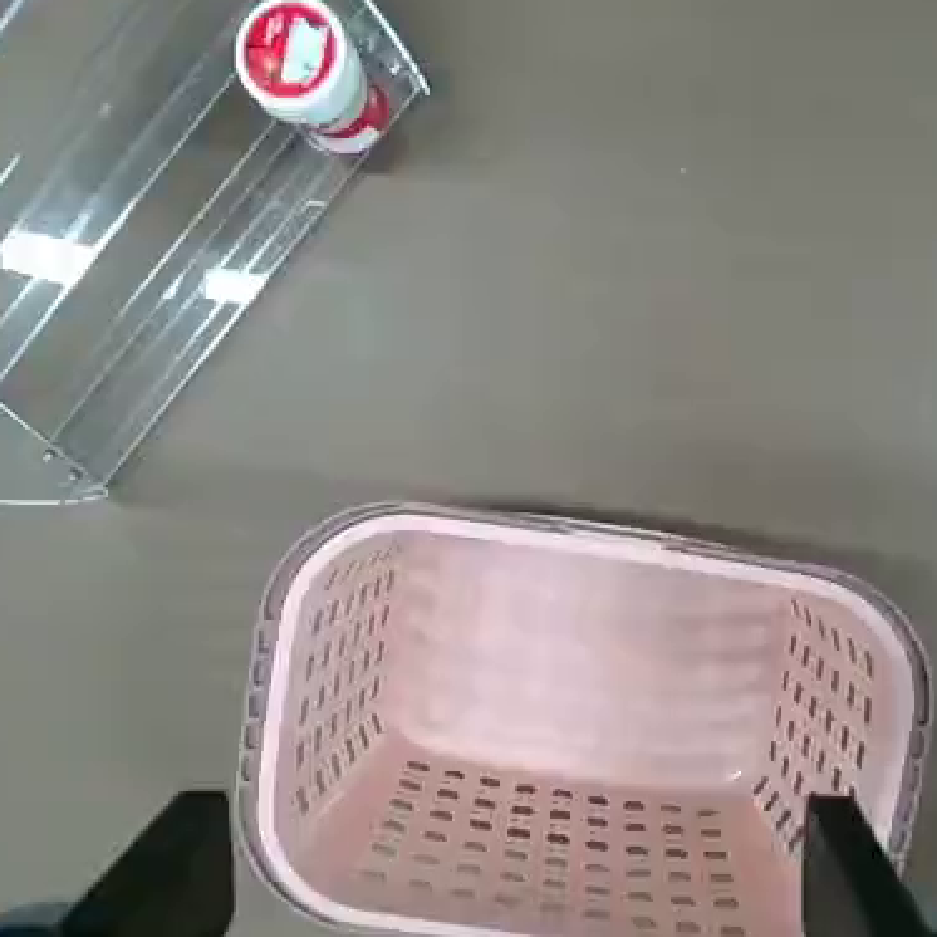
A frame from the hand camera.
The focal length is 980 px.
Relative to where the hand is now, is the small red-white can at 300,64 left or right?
left

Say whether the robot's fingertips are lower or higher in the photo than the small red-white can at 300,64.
lower

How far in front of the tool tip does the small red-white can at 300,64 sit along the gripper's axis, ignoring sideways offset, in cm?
32.8

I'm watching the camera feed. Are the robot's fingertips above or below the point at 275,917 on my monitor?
above

